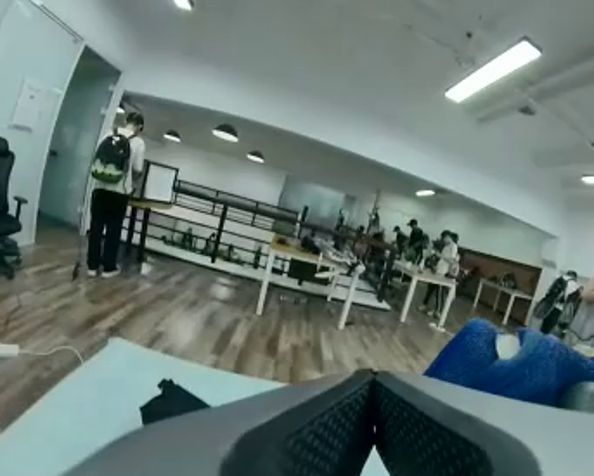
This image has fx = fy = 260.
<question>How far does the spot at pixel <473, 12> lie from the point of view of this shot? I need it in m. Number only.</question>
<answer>1.81</answer>
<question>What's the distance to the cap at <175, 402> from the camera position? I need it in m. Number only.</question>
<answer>0.33</answer>
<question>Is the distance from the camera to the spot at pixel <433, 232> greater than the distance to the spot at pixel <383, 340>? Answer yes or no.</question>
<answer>yes</answer>
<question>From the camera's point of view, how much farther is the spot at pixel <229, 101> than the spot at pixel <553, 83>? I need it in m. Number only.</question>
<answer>1.79</answer>
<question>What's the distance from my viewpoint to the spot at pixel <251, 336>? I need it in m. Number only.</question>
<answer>2.29</answer>
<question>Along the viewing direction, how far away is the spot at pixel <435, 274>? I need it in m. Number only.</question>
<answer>3.80</answer>
